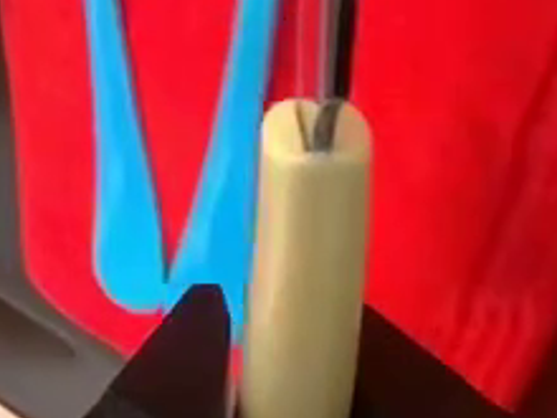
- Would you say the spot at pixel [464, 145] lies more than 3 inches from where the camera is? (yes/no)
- yes
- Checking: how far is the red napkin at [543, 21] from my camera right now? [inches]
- approximately 4.0 inches
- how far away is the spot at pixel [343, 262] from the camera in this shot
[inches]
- approximately 2.8 inches
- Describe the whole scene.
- A pale cream, rounded stick-like object stands out in the middle, with thin metal and dark parts at its top end. Behind it is a bright red surface with two long blue pieces lying on it, and dark gripper fingers show at the bottom. There is a grey area along the left side, and the picture is somewhat blurry.
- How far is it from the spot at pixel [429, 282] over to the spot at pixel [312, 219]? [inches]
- approximately 2.7 inches
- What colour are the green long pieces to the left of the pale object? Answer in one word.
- Blue
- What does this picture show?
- It shows a close, blurry view of a pale cream cylindrical object between dark gripper fingers, over a red surface with blue pieces on it.
